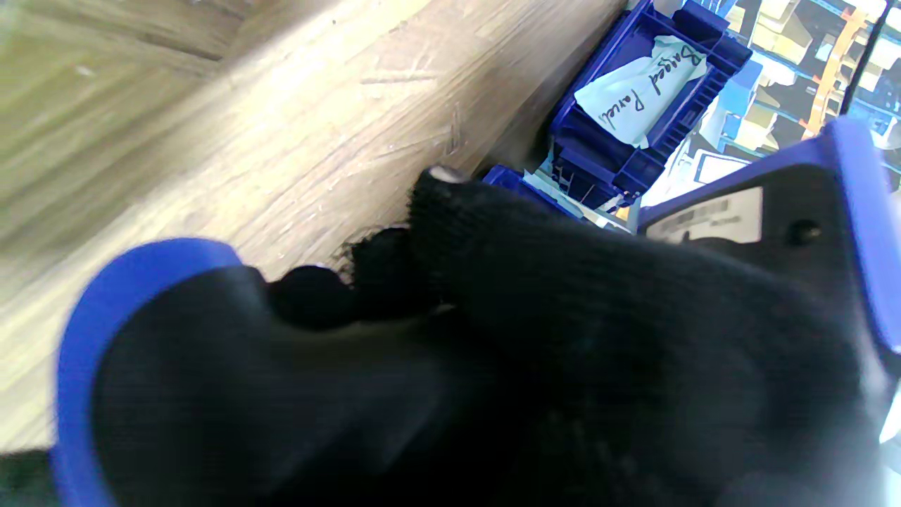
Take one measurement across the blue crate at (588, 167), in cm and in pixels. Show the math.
Real size ≈ 13.3 cm
Opposite edges: (588, 63), (685, 137)
Size in pixels = √((685 − 588)² + (137 − 63)²) = 122 px
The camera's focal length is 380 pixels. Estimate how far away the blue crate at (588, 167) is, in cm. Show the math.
Distance = focal length × real size / size in pixels = 380 × 13.3 / 122 = 41.4 cm
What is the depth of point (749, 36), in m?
0.858
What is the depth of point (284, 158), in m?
0.138
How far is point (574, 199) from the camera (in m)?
0.602
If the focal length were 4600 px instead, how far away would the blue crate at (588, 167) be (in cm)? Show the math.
Distance = focal length × real size / size in pixels = 4600 × 13.3 / 122 = 501.5 cm
